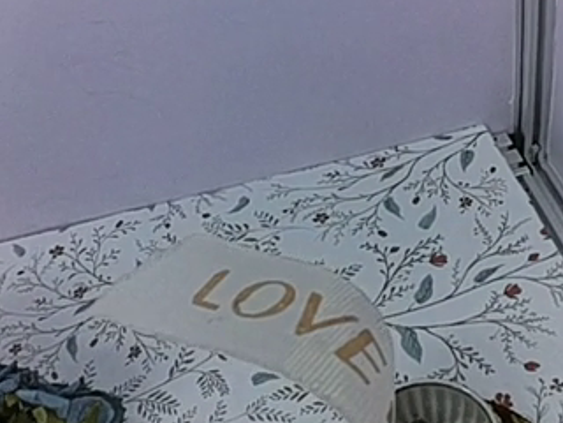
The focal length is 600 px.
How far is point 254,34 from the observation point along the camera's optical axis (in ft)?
1.732

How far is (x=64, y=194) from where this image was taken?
63.5cm

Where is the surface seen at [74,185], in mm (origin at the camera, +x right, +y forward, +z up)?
(-226, 629, 23)

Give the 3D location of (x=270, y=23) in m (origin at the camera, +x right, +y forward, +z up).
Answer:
(-0.013, 0.522, 0.168)

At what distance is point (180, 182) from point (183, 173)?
0.044ft

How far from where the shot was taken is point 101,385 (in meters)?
0.514

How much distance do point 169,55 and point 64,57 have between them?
101mm

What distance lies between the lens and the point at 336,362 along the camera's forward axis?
96 millimetres

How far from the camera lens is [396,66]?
566 millimetres

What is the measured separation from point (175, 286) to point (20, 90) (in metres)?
0.513

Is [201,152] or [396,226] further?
[201,152]

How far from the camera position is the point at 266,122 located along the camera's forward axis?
0.597 metres

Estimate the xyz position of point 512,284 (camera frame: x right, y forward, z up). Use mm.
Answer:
(196, 486, -66)

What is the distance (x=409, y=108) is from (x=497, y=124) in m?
0.111

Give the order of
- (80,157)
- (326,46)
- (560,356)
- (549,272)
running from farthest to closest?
(80,157) → (326,46) → (549,272) → (560,356)

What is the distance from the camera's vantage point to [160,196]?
0.652 metres

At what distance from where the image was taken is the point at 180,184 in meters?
0.642

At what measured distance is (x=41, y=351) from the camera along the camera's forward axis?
0.552m

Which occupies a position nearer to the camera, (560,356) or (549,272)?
(560,356)

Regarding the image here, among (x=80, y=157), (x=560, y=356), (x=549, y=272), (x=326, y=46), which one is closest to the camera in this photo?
(x=560, y=356)

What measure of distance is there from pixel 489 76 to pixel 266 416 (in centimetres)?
40.1

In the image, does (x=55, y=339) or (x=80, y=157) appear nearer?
(x=55, y=339)

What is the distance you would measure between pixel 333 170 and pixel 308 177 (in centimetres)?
2.7
